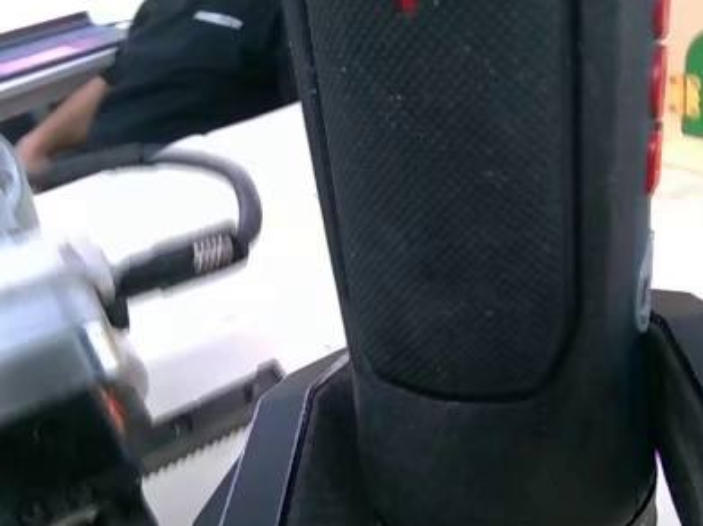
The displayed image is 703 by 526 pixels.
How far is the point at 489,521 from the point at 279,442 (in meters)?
0.024

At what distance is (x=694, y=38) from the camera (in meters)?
0.389

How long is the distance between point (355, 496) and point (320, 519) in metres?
0.013

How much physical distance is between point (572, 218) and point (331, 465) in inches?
1.48

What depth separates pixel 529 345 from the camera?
6.4 centimetres

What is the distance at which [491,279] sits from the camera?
6.2cm

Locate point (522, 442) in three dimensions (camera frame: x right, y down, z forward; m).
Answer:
(0.017, 0.018, 0.068)

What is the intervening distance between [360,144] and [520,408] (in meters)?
0.029

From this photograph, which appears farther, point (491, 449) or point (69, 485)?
point (69, 485)

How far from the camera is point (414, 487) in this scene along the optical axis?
0.075m

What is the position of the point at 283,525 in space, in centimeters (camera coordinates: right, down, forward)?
(-0.6, 2.3, 6.2)

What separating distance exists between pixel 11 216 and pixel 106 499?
3.00 inches

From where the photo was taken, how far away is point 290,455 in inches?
2.79

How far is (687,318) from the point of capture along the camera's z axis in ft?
0.241

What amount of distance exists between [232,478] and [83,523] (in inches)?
3.98

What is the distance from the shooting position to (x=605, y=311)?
0.064m

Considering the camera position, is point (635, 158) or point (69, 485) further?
point (69, 485)

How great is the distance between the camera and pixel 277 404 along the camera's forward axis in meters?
0.081

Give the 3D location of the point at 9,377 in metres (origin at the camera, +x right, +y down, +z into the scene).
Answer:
(-0.054, 0.019, 0.117)

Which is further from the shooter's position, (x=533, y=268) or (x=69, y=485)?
(x=69, y=485)

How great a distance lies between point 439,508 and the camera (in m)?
0.074
